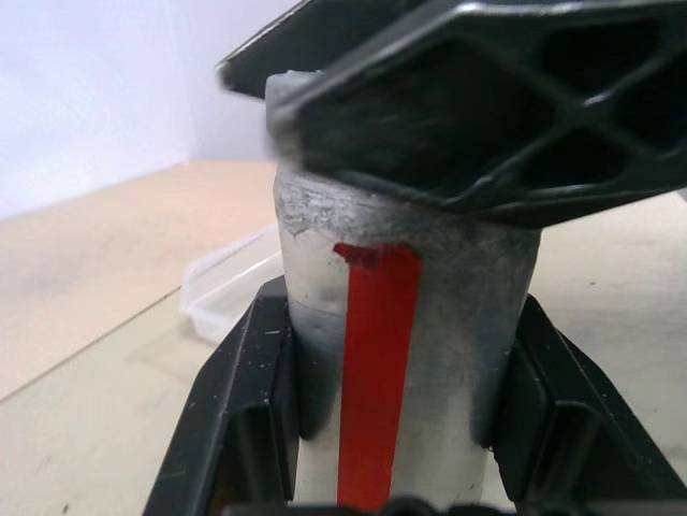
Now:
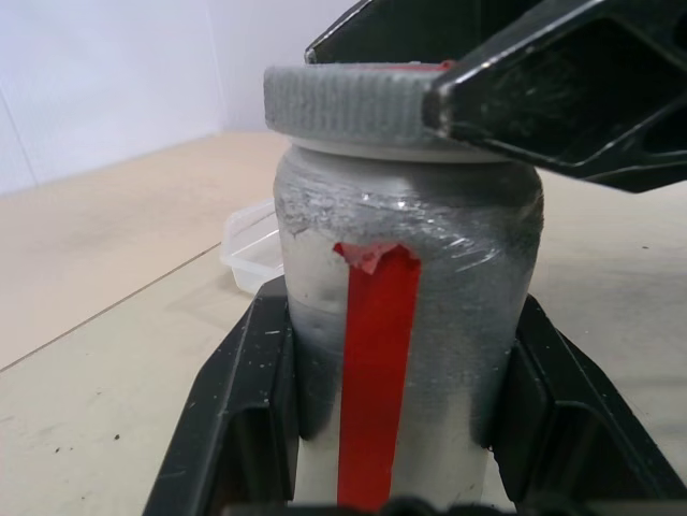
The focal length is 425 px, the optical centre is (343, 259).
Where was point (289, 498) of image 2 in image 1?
on the gripper
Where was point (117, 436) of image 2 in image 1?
[69, 505]
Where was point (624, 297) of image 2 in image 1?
[571, 336]
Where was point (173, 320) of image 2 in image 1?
[133, 372]
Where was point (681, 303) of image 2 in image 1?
[622, 341]
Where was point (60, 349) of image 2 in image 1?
[12, 409]
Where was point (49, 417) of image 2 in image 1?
out of view
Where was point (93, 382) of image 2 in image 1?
[47, 444]
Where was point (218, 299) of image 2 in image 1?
[179, 347]
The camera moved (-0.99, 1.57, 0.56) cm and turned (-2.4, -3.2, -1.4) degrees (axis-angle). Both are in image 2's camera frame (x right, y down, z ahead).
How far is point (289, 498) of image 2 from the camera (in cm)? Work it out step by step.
In image 1: it moves with the camera, so can't triangulate
Depth by eye ≈ 6.8 cm
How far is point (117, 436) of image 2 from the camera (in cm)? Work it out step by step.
In image 1: (69, 505)
Lens distortion: small
Without the rotation = (69, 505) rotated by (2.4, 3.2, 1.4) degrees = (102, 468)
Parallax in y = 468 - 436 = 32 px
Pixels from centre = 468 - 259 = 209 px
Depth = (focal length * move down - pixels from centre * move ahead) / parallax = (425 * 1.57 - 209 * 0.56) / 32 = (667.25 - 117.04) / 32 = 550.21 / 32 = 17.2 cm
